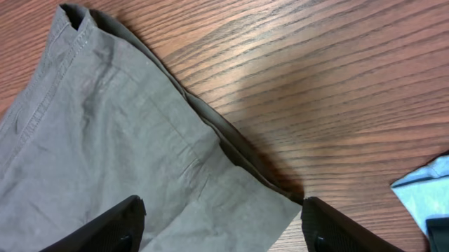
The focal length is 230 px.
Q1. The grey cloth at 111,136, relative to the gripper: left side or right side?
A1. Left

Q2. Estimate how much forward motion is left before the fingertips draw even with the grey cloth at 111,136. Measure in m. Roughly is fine.
A2. Approx. 0.15 meters

